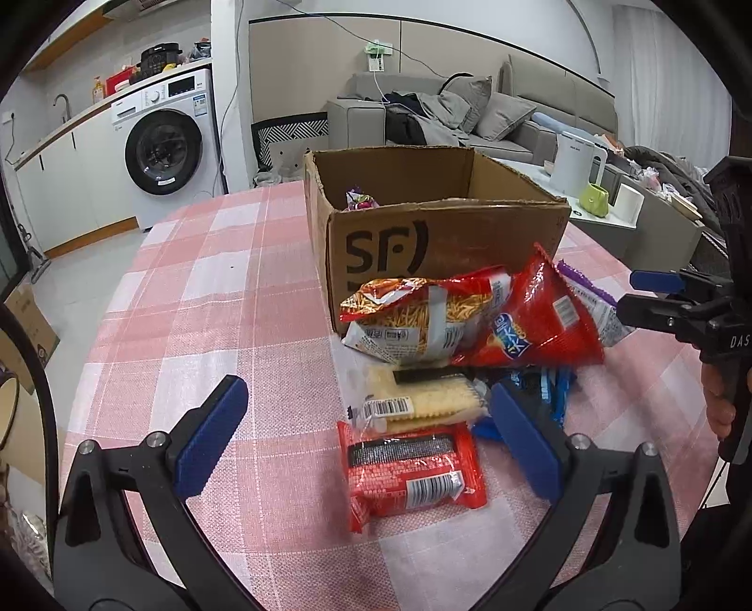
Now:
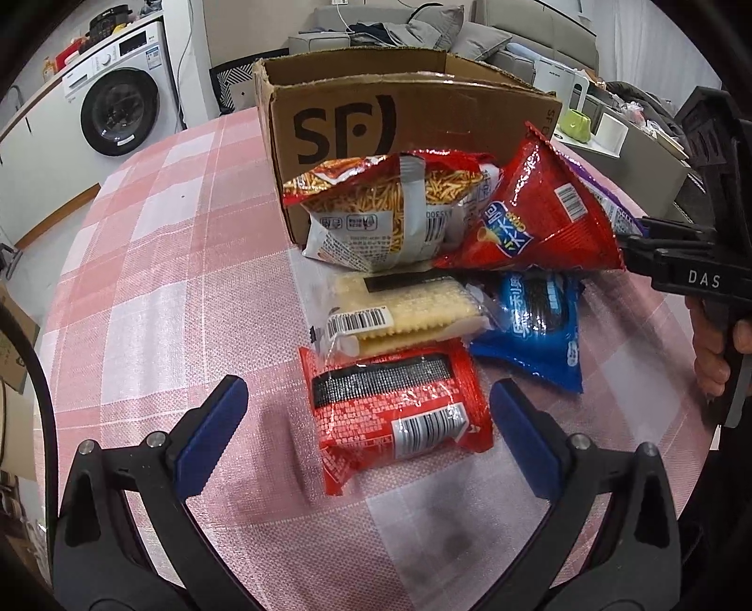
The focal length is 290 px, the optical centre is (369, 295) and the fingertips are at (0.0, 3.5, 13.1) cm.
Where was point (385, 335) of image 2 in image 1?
[407, 418]
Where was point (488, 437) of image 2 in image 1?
[480, 497]
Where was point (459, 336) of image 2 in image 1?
[464, 420]
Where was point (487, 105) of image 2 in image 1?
[503, 223]
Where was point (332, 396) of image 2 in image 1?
[363, 460]
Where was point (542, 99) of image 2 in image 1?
[552, 209]
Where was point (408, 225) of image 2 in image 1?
[431, 337]
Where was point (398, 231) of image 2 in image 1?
[423, 342]
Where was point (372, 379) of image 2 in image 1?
[394, 450]
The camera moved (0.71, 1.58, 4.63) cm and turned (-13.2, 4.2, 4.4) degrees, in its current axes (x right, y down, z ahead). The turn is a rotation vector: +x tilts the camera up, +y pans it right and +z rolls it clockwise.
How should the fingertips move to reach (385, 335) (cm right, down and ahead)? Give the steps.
Same point in image 1: (407, 418)
Lens distortion: small
Corrected for the turn = (407, 418) rotated by (13.2, -4.2, -4.4) degrees = (390, 342)
Parallax in y = 342 - 335 = 7 px, too small to triangulate
Depth by eye ≈ 13.1 cm
Right of the camera = (x - centre x) * depth / focal length = (385 - 369) * 13.1 / 290 = 0.7 cm
Down from the camera = (y - centre y) * depth / focal length = (335 - 295) * 13.1 / 290 = 1.8 cm
From the fingertips = (right, down, depth) - fingertips = (0.7, 1.8, 13.1) - (0.0, 3.5, 13.1) = (0.7, -1.7, 0.0) cm
If I closed now, would that point be between the fingertips? maybe
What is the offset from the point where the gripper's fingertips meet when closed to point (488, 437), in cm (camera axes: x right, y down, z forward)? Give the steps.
Same point in image 1: (480, 497)
Lens distortion: too large to triangulate
Depth by eye ≈ 12.1 cm
Right of the camera ≈ 5.8 cm
Down from the camera ≈ 6.9 cm
From the fingertips = (right, down, depth) - fingertips = (5.8, 6.9, 12.1) - (0.0, 3.5, 13.1) = (5.8, 3.4, -1.0) cm
If I closed now, would that point be between the fingertips? no
